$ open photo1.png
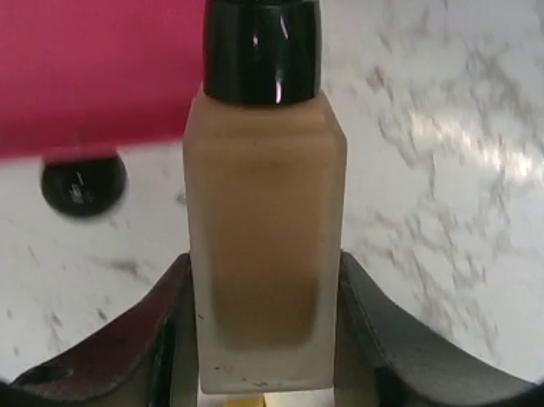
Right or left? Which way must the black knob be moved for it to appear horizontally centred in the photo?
Right.
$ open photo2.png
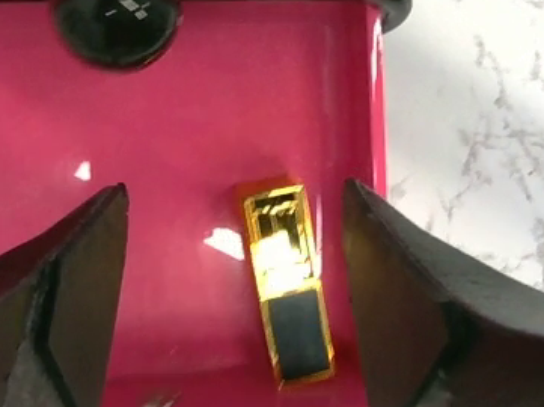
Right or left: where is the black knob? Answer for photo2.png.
Left.
